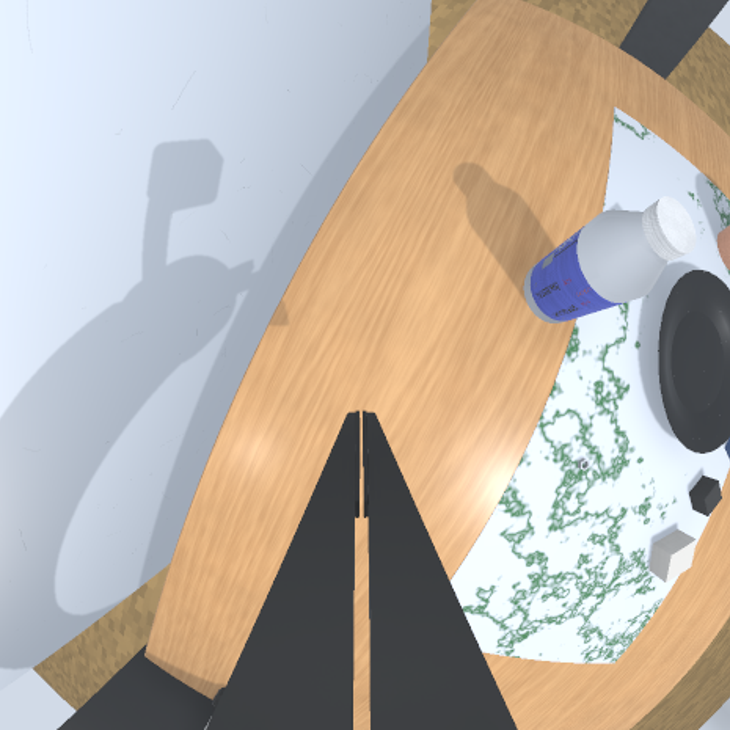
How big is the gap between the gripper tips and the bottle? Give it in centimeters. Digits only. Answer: 15.6
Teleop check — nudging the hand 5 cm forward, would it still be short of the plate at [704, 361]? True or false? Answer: True.
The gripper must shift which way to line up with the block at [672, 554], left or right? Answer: right
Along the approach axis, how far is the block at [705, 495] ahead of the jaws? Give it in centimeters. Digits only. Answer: 0.7
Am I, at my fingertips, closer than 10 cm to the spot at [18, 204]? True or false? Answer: False.
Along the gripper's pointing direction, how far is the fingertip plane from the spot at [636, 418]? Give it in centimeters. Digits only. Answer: 9.0
